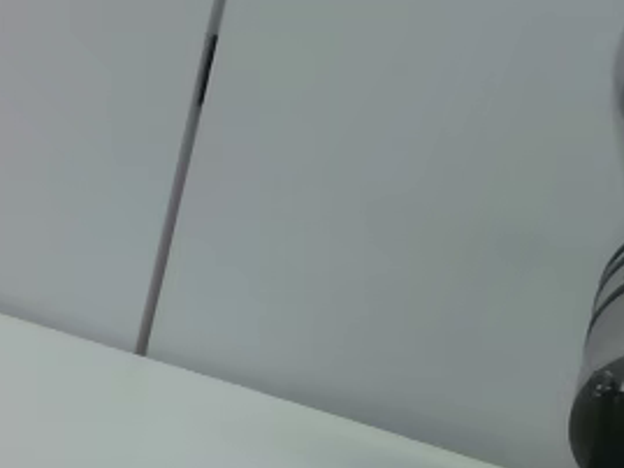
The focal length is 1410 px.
Estimate how far the point at <407, 441> lies from the point at <383, 455> in the physical scene.
a: 3.5 cm
b: 2.4 cm
c: 5.0 cm
a: 3.5 cm
In this picture, how far from the camera is the point at <383, 455>?
a: 80.1 cm
b: 40.5 cm
a: 80.1 cm
Estimate the true distance between the point at <548, 295> and the point at <541, 98>.
a: 11.4 cm
b: 2.6 cm
c: 5.5 cm
a: 11.4 cm
Along the viewing direction, how far away is the point at <407, 441>?
a: 83.3 cm
b: 175.8 cm
a: 83.3 cm
Along the viewing direction, how far away is the point at <541, 98>?
a: 49.3 cm
b: 81.0 cm
b: 81.0 cm
Does the gap between the lens and the point at <416, 235> exceed 110 cm?
a: No
b: Yes
a: No
What's the as-the-crow-flies distance from the point at <247, 79> to the point at <302, 441>?
a: 120.7 cm
b: 67.8 cm
c: 21.4 cm
d: 38.1 cm
c: 21.4 cm
